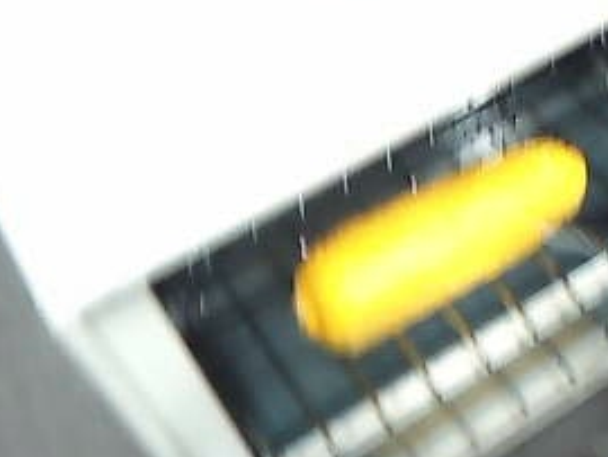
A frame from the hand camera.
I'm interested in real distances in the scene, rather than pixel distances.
pixel (217, 82) distance from pixel (456, 255):
11.4 centimetres.
pixel (25, 397) camera range:
53.6 centimetres.
camera range to pixel (28, 347):
55.6 centimetres.
